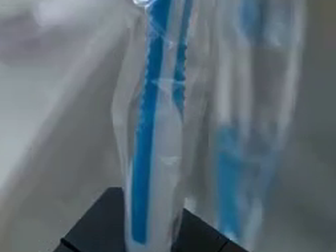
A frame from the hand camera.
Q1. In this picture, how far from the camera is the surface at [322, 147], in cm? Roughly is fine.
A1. The surface at [322, 147] sits about 23 cm away.

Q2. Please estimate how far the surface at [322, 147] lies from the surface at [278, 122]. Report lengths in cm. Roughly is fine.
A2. 3 cm or so.

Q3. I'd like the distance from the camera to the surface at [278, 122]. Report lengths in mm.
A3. The depth is 215 mm.

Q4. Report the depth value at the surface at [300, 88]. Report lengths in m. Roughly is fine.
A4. That's 0.23 m.

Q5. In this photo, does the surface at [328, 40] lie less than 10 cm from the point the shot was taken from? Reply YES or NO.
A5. NO

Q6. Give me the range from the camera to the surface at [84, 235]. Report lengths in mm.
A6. Depth: 76 mm.

